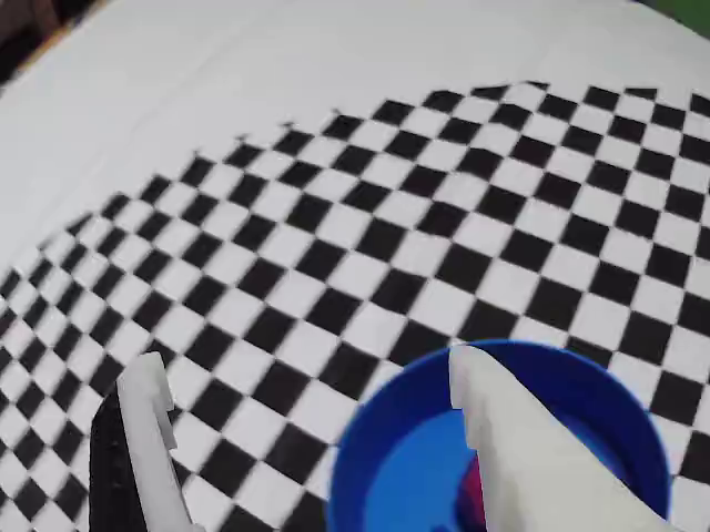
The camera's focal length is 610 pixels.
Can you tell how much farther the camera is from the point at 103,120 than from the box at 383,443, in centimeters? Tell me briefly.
Just about 17.6 cm.
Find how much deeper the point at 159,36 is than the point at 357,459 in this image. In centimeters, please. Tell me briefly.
25.6 cm behind.
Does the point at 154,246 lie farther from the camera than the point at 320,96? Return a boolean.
false
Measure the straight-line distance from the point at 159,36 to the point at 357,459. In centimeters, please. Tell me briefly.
Around 40.8 cm.
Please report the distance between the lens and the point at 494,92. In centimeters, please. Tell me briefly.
32.3 cm.
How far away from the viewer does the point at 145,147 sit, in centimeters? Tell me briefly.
Estimated at 34.5 cm.
